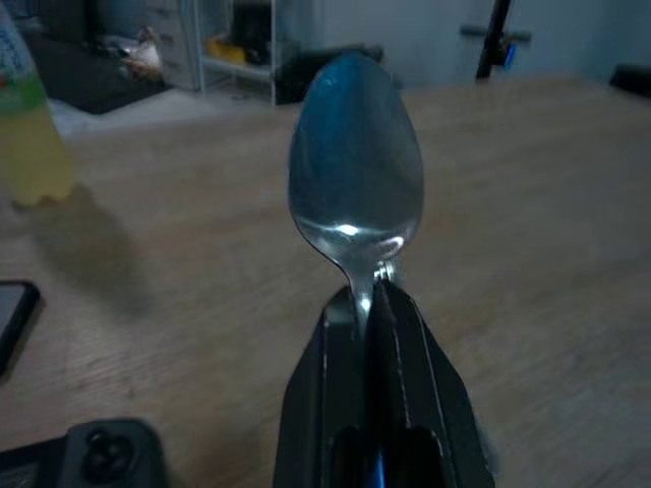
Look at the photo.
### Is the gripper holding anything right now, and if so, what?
Yes, the gripper is holding a shiny metal spoon by its handle, with the bowl pointing up.

### Hey, which is nearer the camera, the spoon @ column 353, row 194 or the point at column 45, row 290?
the spoon @ column 353, row 194

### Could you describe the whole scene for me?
A black gripper is in front of a light wooden table in a dimly lit room. Several items sit along the left side of the table, including some dark objects cut off by the picture's edge. In the blurry background there are drawers, a shelving rack and a pale wall.

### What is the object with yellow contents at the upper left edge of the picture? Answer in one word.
Bottle

### For this image, determine the depth of the point at column 247, row 204. Answer in cm.
37.8 centimeters

